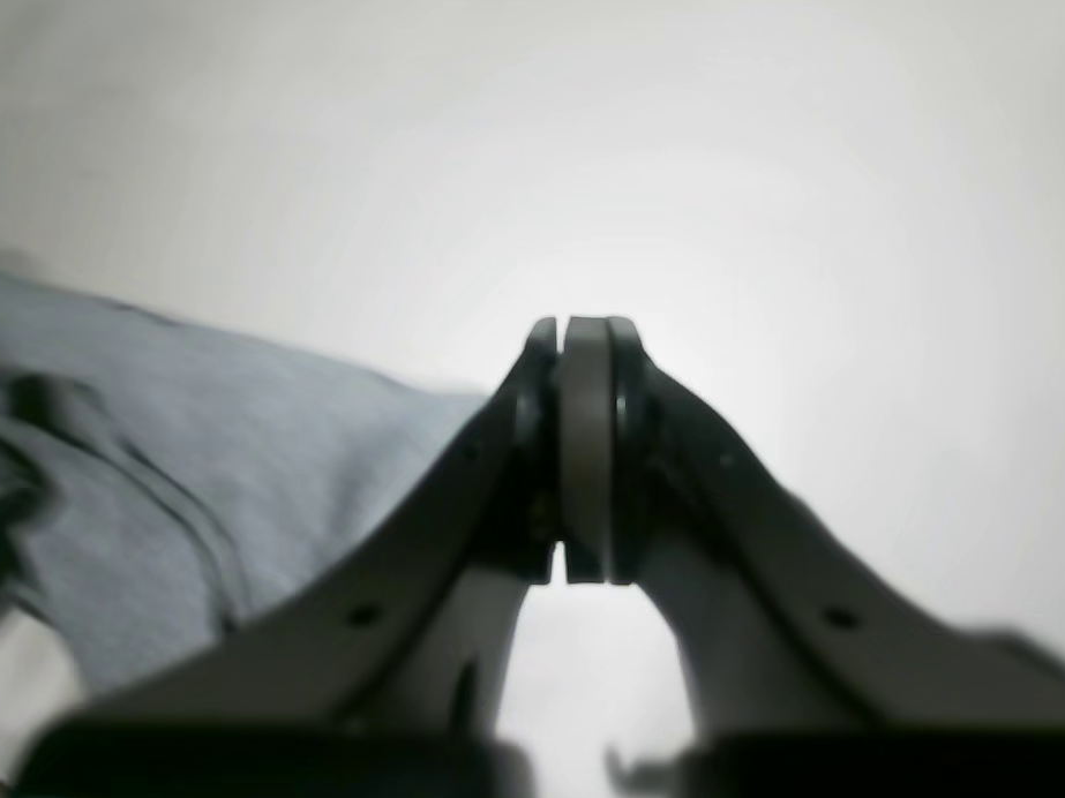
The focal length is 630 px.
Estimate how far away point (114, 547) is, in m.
0.283
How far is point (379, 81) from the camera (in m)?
0.324
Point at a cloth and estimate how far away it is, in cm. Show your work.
Pixel: (157, 459)
Edge pixels: (79, 668), (171, 321)
Size in pixels = √((171 - 79)² + (668 - 321)²) = 359 px
Physical size ≈ 16.1 cm
Depth = focal length · physical size / size in pixels = 630 · 16.1 / 359 = 28.3 cm
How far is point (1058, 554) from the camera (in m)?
0.210
